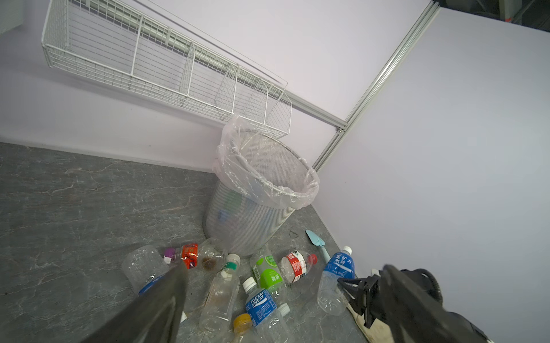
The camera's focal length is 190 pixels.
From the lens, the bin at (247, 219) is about 48.4 centimetres away.
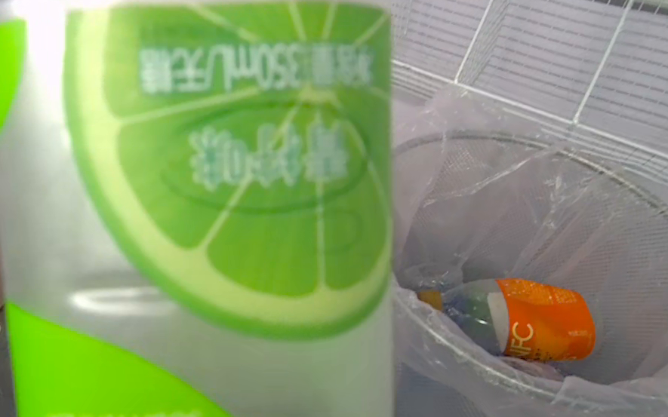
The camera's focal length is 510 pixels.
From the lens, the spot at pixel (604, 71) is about 63.0 centimetres away.
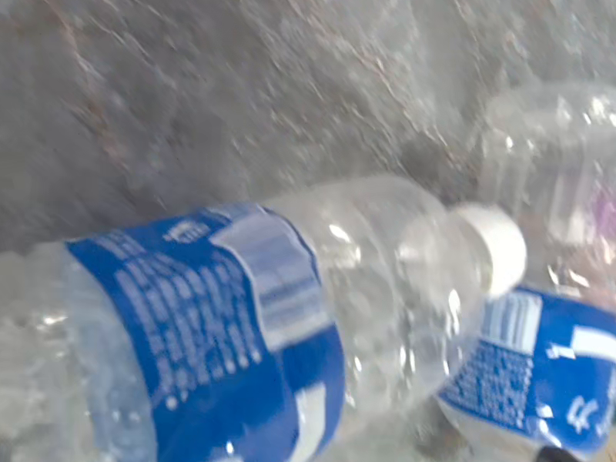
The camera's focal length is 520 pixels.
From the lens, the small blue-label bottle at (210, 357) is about 9.4 centimetres away.
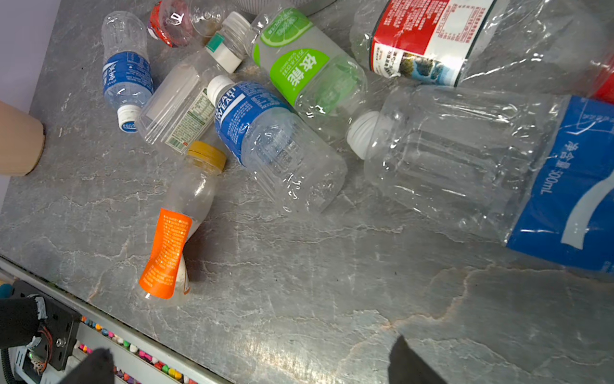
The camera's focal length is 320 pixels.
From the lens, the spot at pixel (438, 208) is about 22.8 centimetres away.
